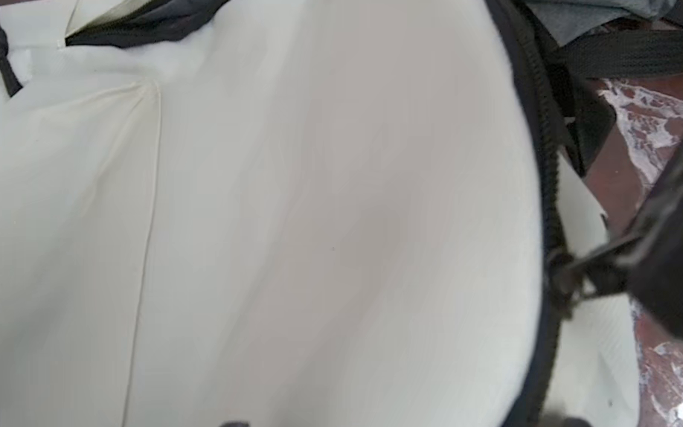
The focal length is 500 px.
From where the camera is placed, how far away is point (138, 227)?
0.233 metres

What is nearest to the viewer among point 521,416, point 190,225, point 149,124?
point 521,416

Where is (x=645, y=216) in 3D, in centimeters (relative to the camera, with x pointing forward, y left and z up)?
(7.4, -4.8, 0.0)

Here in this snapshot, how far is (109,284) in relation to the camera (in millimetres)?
226

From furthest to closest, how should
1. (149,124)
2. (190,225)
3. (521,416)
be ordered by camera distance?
(149,124) > (190,225) > (521,416)

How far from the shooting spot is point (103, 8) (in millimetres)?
294

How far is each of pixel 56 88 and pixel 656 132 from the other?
31.8 centimetres

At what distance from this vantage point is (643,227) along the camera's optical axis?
0.243ft

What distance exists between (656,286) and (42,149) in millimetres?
273

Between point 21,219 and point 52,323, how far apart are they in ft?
0.177

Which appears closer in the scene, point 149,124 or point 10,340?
point 10,340

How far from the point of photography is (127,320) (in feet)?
0.711

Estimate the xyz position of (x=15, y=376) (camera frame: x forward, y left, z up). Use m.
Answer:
(0.217, 0.123, -0.057)

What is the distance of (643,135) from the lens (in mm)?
247

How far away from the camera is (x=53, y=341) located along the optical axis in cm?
22.0

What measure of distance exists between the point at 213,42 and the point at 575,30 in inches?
7.71

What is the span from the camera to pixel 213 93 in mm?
244

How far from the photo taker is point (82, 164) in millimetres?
255

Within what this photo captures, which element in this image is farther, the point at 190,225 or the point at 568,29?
the point at 568,29

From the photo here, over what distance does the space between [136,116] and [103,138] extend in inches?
0.71

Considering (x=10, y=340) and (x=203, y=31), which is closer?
(x=10, y=340)

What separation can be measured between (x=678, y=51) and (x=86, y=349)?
32.0 cm

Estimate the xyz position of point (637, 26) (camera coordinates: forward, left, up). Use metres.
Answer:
(0.272, -0.178, 0.105)
